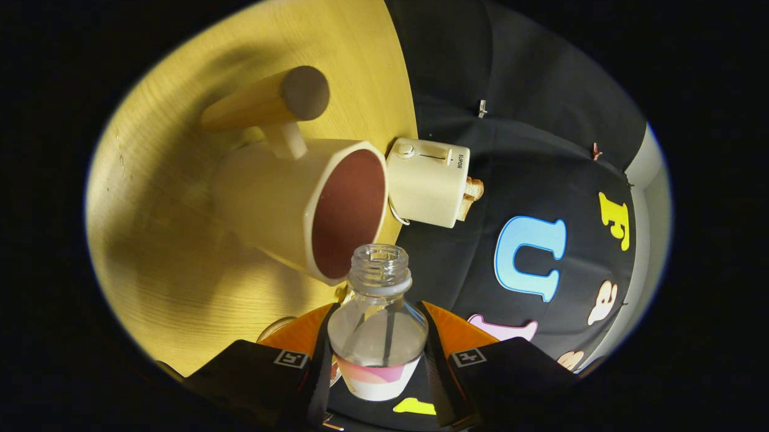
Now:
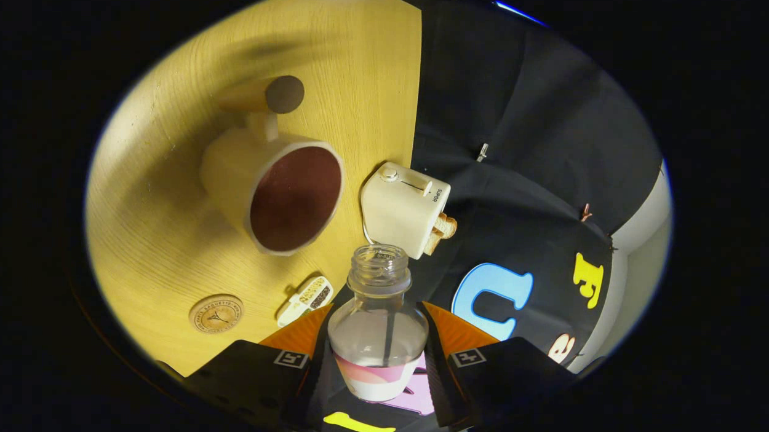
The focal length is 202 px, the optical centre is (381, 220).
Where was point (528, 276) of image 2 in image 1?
[560, 223]
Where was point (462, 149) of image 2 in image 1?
[461, 109]
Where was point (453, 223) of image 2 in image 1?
[479, 185]
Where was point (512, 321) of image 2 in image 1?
[555, 273]
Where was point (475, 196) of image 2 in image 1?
[487, 151]
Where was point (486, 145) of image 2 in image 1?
[483, 101]
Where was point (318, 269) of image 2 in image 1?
hidden
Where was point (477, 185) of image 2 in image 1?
[485, 140]
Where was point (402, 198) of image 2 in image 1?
[427, 172]
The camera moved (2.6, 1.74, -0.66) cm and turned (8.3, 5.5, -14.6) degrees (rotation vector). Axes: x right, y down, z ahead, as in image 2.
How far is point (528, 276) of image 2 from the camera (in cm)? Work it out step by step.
In image 1: (560, 223)
Lens distortion: too large to triangulate
Depth ≈ 58.9 cm
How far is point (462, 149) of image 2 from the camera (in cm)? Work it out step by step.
In image 1: (461, 109)
Lens distortion: too large to triangulate
Depth ≈ 93.1 cm
